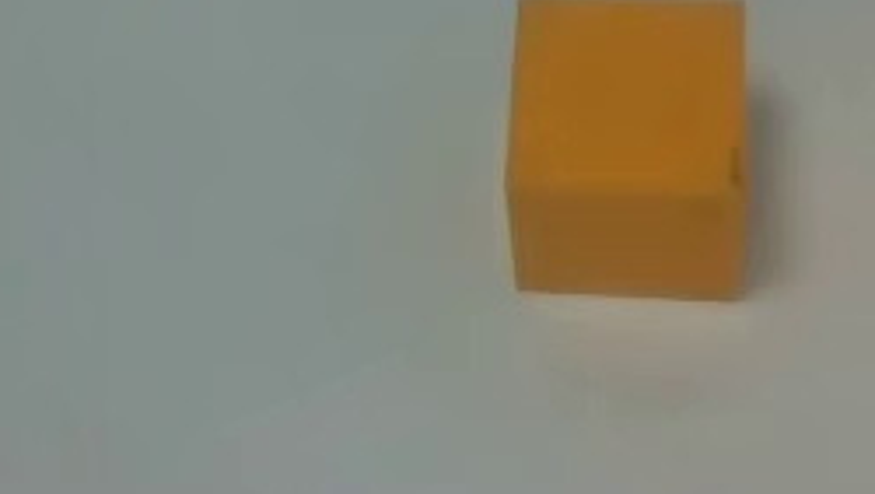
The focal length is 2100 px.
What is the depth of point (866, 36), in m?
0.39
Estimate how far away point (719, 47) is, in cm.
36.0
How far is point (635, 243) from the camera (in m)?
0.36
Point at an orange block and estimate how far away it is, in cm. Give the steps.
Location: (628, 110)
Opposite edges: (625, 294), (632, 0)
Apparent span = √((632 - 625)² + (294 - 0)²) = 294 px
True span ≈ 5.1 cm
Depth = focal length · true span / apparent span = 2100 · 5.1 / 294 = 36.4 cm
